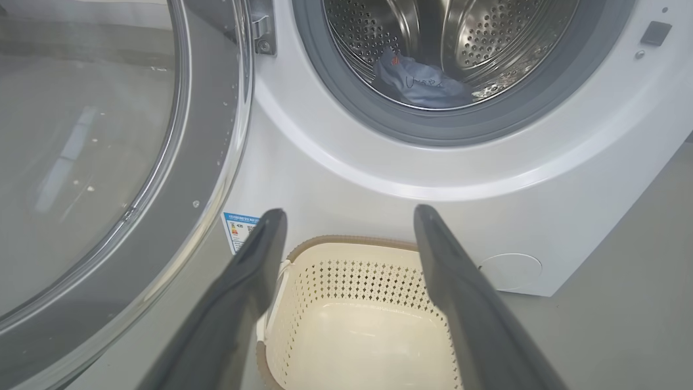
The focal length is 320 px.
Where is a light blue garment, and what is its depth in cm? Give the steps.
Location: (430, 91)
Edges: (375, 65), (467, 103)
Size in the image = √((467 - 375)² + (103 - 65)²) = 100 px
Real size ≈ 14.7 cm
Distance = focal length · real size / size in the image = 320 · 14.7 / 100 = 47.0 cm
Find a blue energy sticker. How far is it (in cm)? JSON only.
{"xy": [241, 223], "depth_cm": 50.2}
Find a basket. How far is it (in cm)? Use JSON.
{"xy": [355, 344], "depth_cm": 48.9}
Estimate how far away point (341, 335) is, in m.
0.496
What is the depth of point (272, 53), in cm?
34.4
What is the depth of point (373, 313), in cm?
52.6
